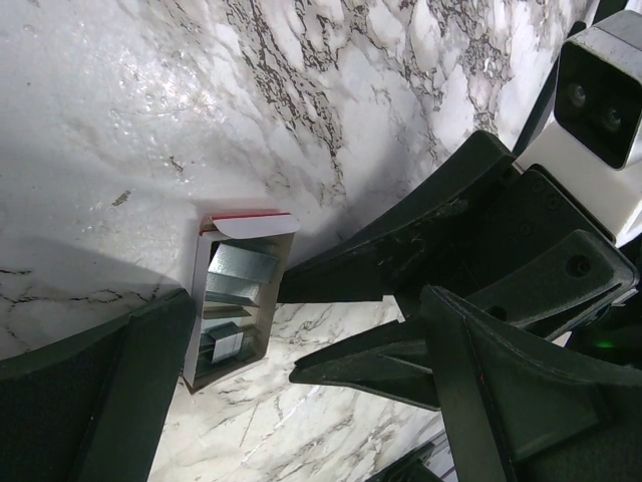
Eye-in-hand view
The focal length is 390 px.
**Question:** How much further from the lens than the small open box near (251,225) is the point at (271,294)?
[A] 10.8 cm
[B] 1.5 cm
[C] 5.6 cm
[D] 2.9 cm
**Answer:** D

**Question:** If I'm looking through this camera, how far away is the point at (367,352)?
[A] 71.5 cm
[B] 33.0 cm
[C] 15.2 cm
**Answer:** C

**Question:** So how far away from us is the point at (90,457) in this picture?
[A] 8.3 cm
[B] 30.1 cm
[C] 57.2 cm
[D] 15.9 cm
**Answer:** A

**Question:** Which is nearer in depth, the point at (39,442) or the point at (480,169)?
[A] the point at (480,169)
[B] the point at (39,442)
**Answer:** B

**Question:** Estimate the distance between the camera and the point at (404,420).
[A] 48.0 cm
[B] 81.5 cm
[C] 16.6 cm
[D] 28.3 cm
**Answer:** A

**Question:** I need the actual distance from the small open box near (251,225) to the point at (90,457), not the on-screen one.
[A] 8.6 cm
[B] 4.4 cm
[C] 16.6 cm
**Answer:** A

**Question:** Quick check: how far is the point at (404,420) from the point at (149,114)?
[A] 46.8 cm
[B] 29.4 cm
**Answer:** A

